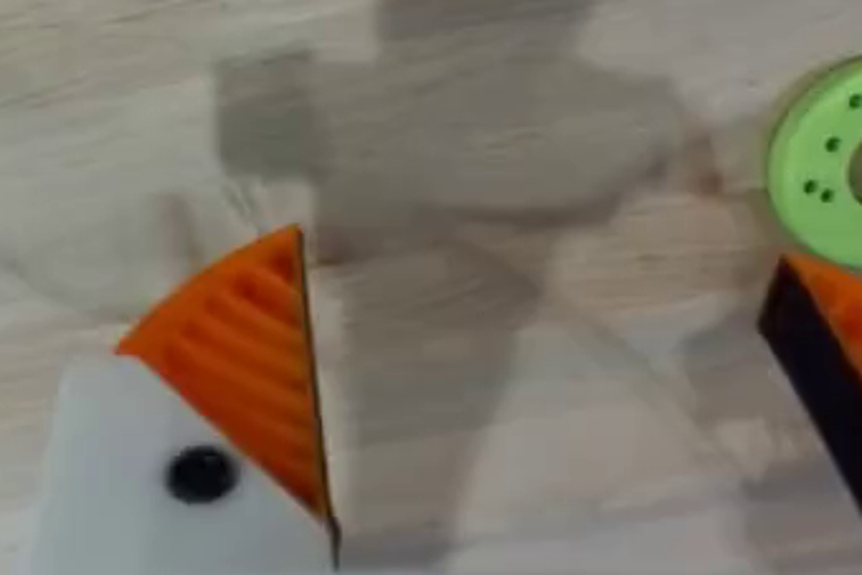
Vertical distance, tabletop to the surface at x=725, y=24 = 0cm
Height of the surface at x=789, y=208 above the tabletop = 2cm
